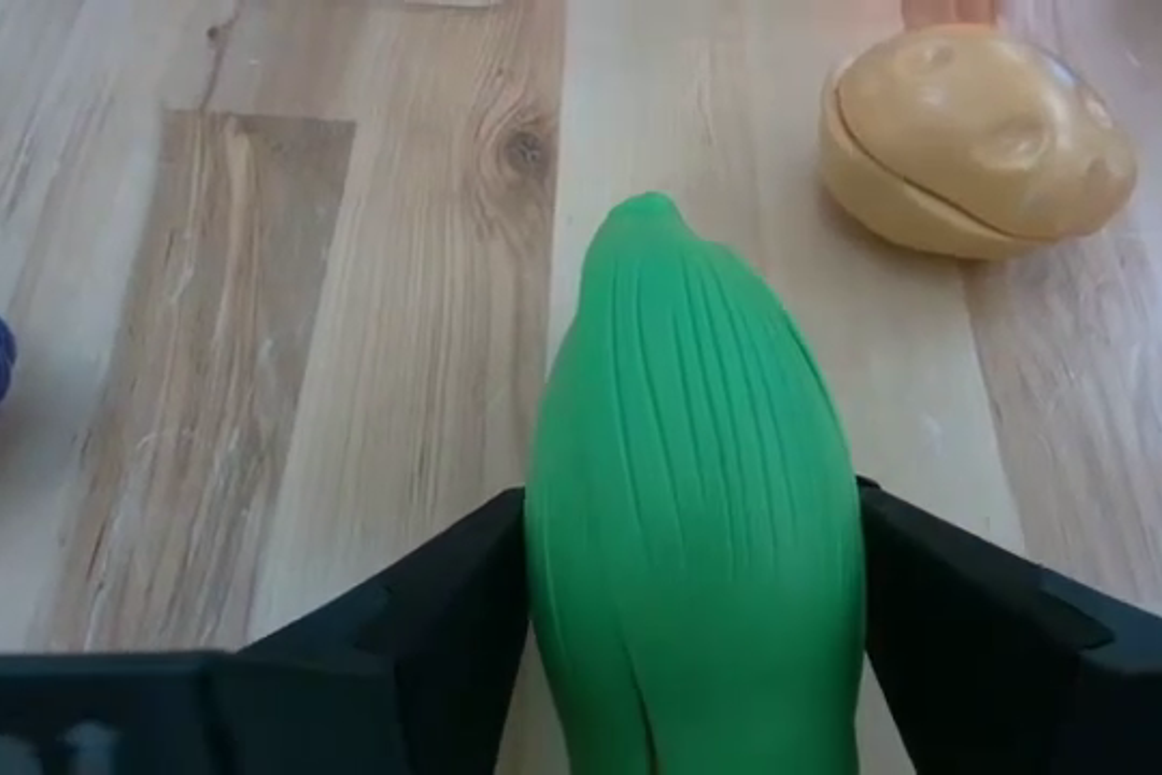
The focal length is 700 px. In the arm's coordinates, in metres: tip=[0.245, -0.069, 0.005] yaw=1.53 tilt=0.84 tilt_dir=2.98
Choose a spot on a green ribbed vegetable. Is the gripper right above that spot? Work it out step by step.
Green ribbed vegetable: at (689, 506)
Spot straight below the gripper: (682, 517)
Offset right in the image ≈ -0.005 m
Offset up in the image ≈ -0.008 m
Image right, in the arm's axes = (cos(yaw), sin(yaw)) = (cos(1.53), sin(1.53)) = (0.041, 0.999)
Image up, in the arm's axes = (-sin(yaw), cos(yaw)) = (-0.999, 0.041)
Move = offset right * image right + offset up * image up = -0.005 * (0.041, 0.999) + (-0.008) * (-0.999, 0.041) = (0.008, -0.005) m
Target = tip + move = (0.245, -0.069) + (0.008, -0.005) = (0.253, -0.074) m
Distance to move = sqrt(0.008^2 + (-0.005)^2) = 0.009 m
Lined up (within 0.02 m)? 0.009 < 0.02, so yes
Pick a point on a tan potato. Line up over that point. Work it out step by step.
Tan potato: at (975, 141)
Spot straight below the gripper: (682, 517)
Offset right in the image ≈ 0.052 m
Offset up in the image ≈ 0.062 m
Image right, in the arm's axes = (cos(yaw), sin(yaw)) = (cos(1.53), sin(1.53)) = (0.041, 0.999)
Image up, in the arm's axes = (-sin(yaw), cos(yaw)) = (-0.999, 0.041)
Move = offset right * image right + offset up * image up = 0.052 * (0.041, 0.999) + 0.062 * (-0.999, 0.041) = (-0.060, 0.054) m
Target = tip + move = (0.245, -0.069) + (-0.060, 0.054) = (0.185, -0.015) m
Distance to move = sqrt((-0.060)^2 + 0.054^2) = 0.081 m
Lined up before moving (within 0.02 m)? 0.081 >= 0.02, so no
